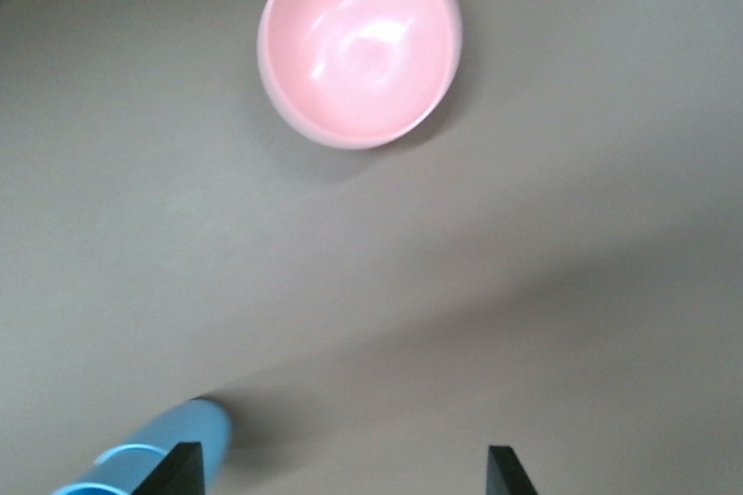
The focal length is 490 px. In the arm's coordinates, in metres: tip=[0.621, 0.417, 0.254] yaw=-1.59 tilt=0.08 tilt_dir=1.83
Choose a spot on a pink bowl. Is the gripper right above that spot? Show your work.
Pink bowl: pixel (360, 49)
Going straight down, the gripper lands at: (389, 307)
Error right in the image: about -0.019 m
Error up in the image: about 0.206 m
Image right, in the arm's axes = (cos(yaw), sin(yaw)) = (cos(-1.59), sin(-1.59)) = (-0.019, -1.000)
Image up, in the arm's axes = (-sin(yaw), cos(yaw)) = (1.000, -0.019)
Move = error right * image right + error up * image up = -0.019 * (-0.019, -1.000) + 0.206 * (1.000, -0.019) = (0.206, 0.015) m
New position = tip + move = (0.621, 0.417) + (0.206, 0.015) = (0.827, 0.432) m
Distance to move = sqrt(0.206^2 + 0.015^2) = 0.207 m
Lined up (within 0.02 m)? 0.207 >= 0.02, so no
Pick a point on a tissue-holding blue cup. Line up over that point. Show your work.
Tissue-holding blue cup: pixel (128, 464)
Going straight down, the gripper lands at: (389, 307)
Error right in the image: about -0.170 m
Error up in the image: about -0.082 m
Image right, in the arm's axes = (cos(yaw), sin(yaw)) = (cos(-1.59), sin(-1.59)) = (-0.019, -1.000)
Image up, in the arm's axes = (-sin(yaw), cos(yaw)) = (1.000, -0.019)
Move = error right * image right + error up * image up = -0.170 * (-0.019, -1.000) + (-0.082) * (1.000, -0.019) = (-0.079, 0.172) m
New position = tip + move = (0.621, 0.417) + (-0.079, 0.172) = (0.542, 0.589) m
Distance to move = sqrt((-0.079)^2 + 0.172^2) = 0.189 m
Lined up to begin with (within 0.02 m)? 0.189 >= 0.02, so no
